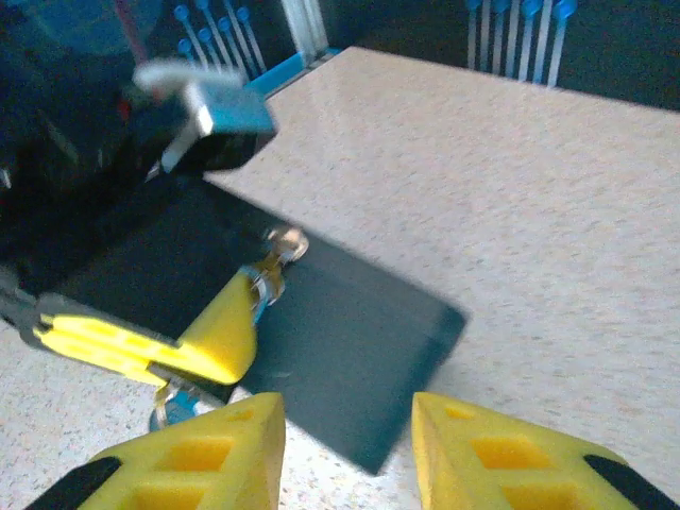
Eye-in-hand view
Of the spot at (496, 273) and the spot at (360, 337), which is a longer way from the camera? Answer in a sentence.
The spot at (496, 273) is further away.
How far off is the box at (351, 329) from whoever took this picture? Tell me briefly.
6.6 inches from the camera.
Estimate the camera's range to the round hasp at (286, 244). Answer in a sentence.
I'd say 7.5 inches.
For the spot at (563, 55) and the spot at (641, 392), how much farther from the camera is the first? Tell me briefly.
Just about 8.0 inches.
